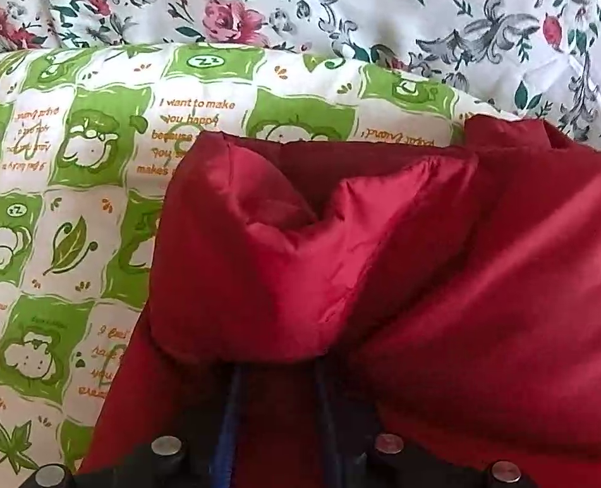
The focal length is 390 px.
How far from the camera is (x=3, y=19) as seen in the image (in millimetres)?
137

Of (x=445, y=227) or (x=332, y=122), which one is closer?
(x=445, y=227)

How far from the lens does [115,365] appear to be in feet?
0.415

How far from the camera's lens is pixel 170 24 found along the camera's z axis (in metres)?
0.147

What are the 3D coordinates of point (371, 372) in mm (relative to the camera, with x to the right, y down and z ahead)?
(19, 33, 96)

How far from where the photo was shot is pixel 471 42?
0.135 meters

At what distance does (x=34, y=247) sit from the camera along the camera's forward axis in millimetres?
141

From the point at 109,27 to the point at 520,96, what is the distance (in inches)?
7.56

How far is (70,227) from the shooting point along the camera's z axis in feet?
0.467

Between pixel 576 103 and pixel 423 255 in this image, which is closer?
pixel 423 255

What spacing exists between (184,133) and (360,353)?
104 millimetres

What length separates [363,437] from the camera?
7.6 cm

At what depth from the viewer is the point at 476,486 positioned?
0.062m

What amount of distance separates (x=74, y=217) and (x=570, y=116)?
23.0 centimetres

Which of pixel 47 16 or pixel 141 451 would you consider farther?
pixel 47 16

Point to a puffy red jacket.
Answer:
(516, 300)

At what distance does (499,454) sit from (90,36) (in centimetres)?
23.4

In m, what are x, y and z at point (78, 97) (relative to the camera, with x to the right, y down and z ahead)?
(-0.097, -0.067, 0.144)
